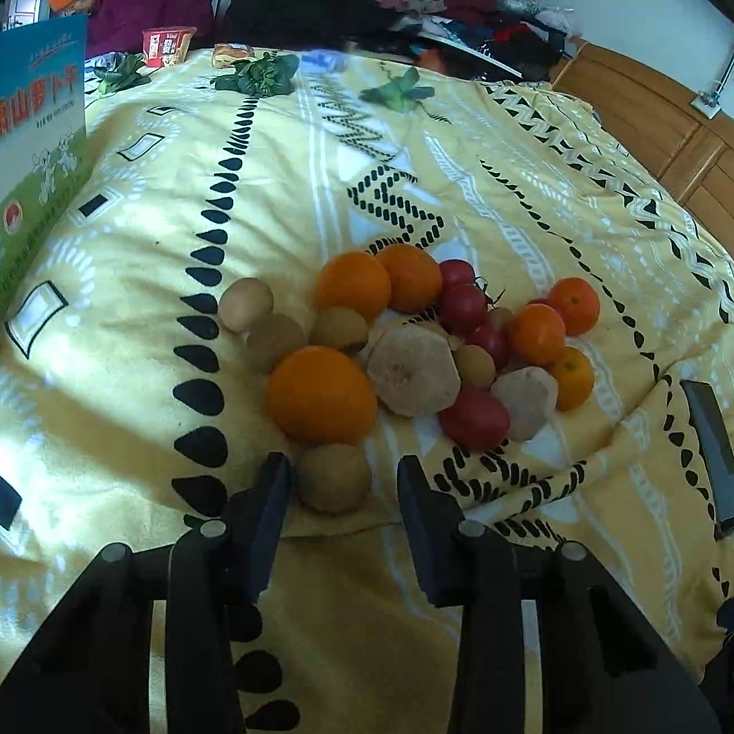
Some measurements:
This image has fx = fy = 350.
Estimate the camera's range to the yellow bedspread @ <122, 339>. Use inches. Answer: The distance between the lens and the yellow bedspread @ <122, 339> is 4.4 inches.
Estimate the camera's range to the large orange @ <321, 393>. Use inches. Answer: The distance between the lens and the large orange @ <321, 393> is 4.4 inches.
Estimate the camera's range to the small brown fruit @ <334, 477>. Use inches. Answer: The distance between the lens and the small brown fruit @ <334, 477> is 4.2 inches.
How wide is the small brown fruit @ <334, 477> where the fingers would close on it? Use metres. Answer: The width of the small brown fruit @ <334, 477> is 0.025 metres.
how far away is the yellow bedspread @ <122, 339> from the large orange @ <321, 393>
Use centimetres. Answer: A string stretched from the large orange @ <321, 393> to the yellow bedspread @ <122, 339> would measure 8.0 centimetres.
